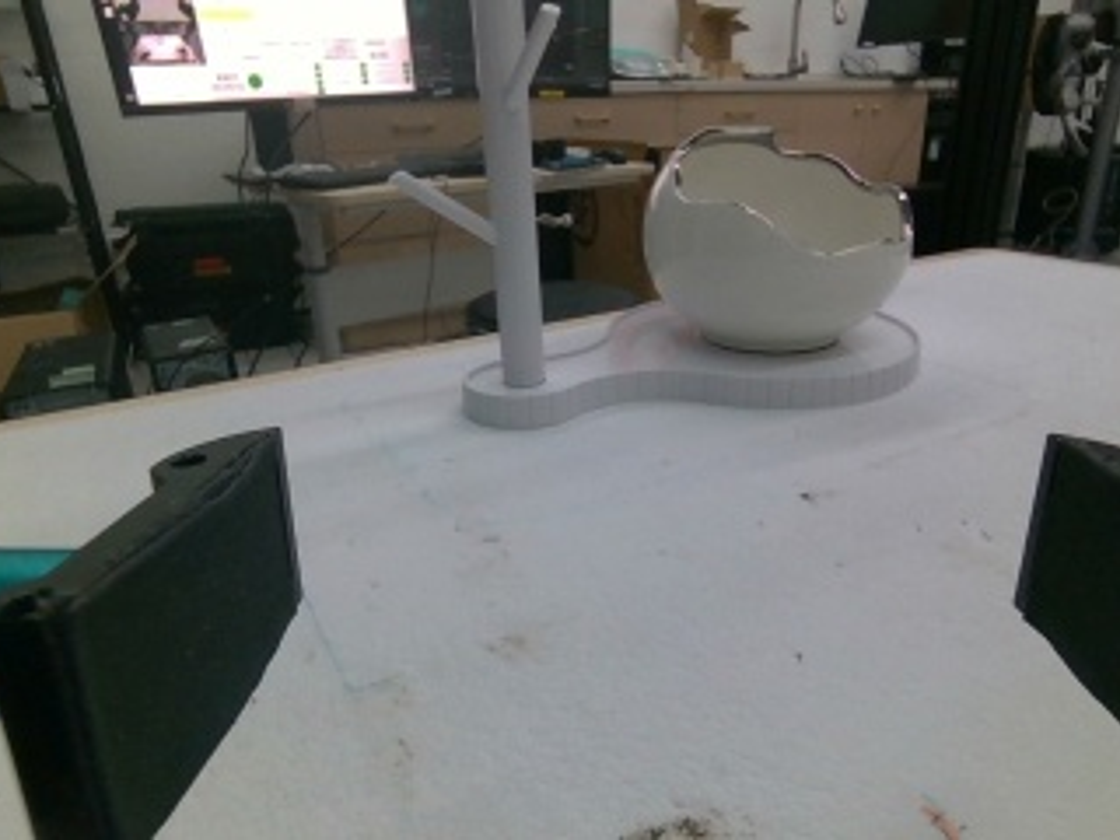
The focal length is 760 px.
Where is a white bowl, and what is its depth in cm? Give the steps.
Position in the image: (775, 236)
Edge pixels: (653, 196), (883, 299)
Size in the image = sqrt((883 - 653)**2 + (299 - 196)**2) = 252 px
Physical size ~ 12.2 cm
Depth = focal length * physical size / size in the image = 760 * 12.2 / 252 = 36.8 cm
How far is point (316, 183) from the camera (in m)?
1.429
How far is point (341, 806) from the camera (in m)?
0.161
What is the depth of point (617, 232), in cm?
233.9
